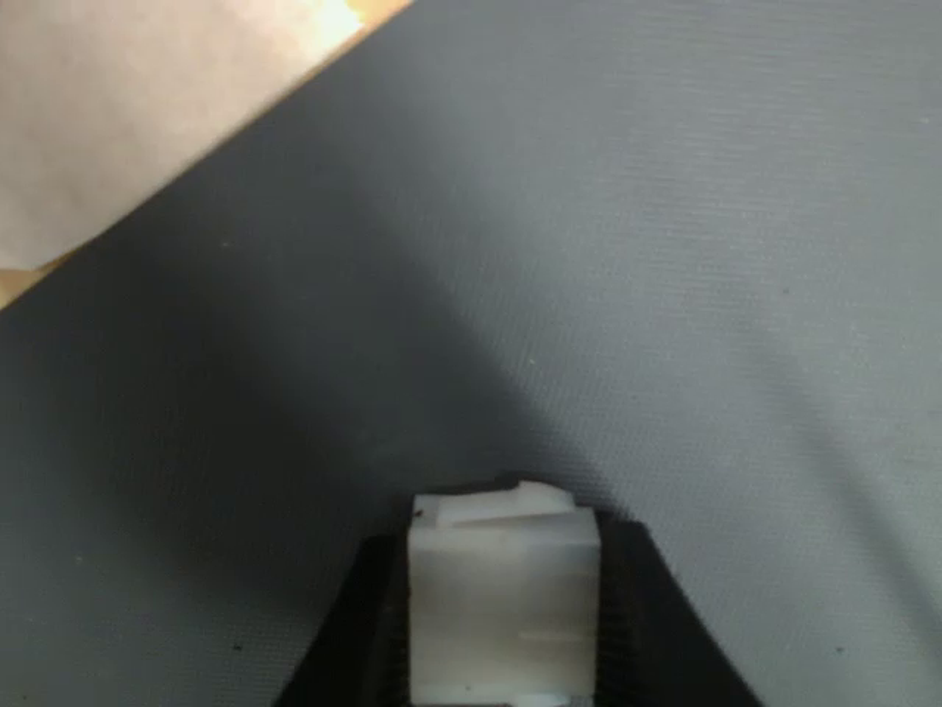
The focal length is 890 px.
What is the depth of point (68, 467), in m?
0.122
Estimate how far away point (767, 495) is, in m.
0.119
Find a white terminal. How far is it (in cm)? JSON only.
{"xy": [502, 560], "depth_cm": 11.0}
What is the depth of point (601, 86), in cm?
10.7
